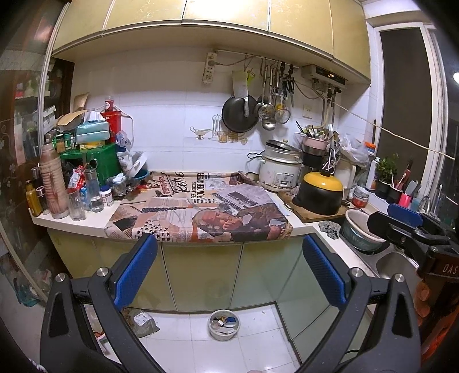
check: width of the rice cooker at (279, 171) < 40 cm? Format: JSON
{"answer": true}
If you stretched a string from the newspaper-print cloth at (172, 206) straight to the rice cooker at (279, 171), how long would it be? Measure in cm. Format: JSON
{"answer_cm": 58.8}
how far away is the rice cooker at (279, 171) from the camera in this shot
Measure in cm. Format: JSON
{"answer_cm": 94.7}
